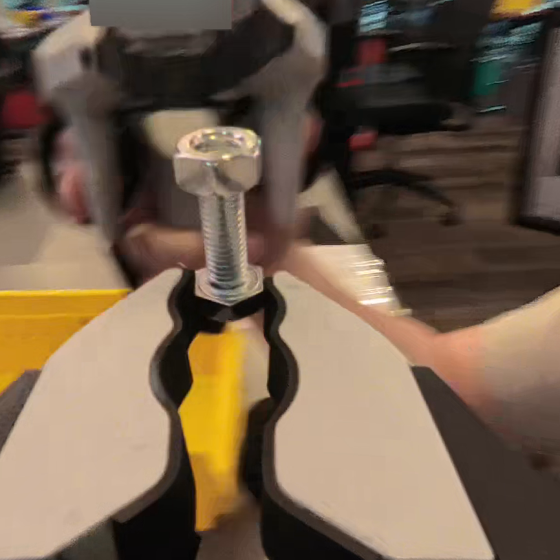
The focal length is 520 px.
How far is point <302, 369> from me, looking through this camera?
Answer: 94 mm.
Identify whichever of point <338, 373> and point <14, 261> lies farther from the camera.
Answer: Point <14, 261>.
need distance the hex nut at <218, 156> to the silver bolt at <223, 228>
Answer: 17 mm.
If I'm looking through this camera, how far away is the silver bolt at <223, 228>?
Answer: 112 mm.
In the actual world, point <434, 170> is how far from point <14, 261>?
Answer: 2838 mm.
Let me know the depth of point <202, 163>.
Answer: 100 mm.
which one is more distant the hex nut at <218, 156> or point <434, 170>
Answer: Point <434, 170>.
